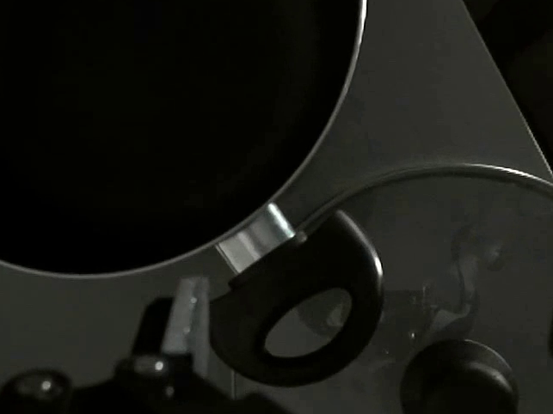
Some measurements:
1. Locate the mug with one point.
I can't see the mug here.
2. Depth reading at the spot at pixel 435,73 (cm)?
37.3 cm
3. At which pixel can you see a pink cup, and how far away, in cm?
I don't see the pink cup anywhere in the frame.
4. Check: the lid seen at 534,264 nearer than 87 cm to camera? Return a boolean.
true
